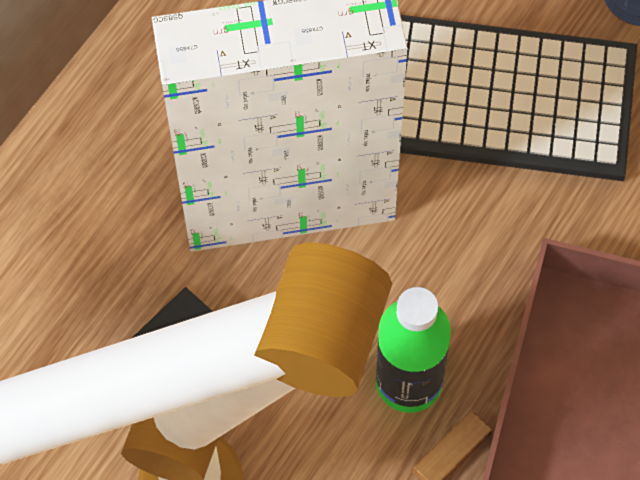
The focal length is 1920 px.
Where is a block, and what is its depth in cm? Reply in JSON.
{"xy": [453, 449], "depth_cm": 153.3}
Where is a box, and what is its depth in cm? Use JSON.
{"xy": [283, 116], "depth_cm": 142.3}
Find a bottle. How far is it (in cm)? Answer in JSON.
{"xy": [412, 351], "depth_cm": 144.7}
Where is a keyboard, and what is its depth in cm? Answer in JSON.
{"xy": [517, 98], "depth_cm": 165.7}
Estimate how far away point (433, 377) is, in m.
1.498
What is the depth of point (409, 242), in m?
1.622
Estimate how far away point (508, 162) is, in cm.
164.0
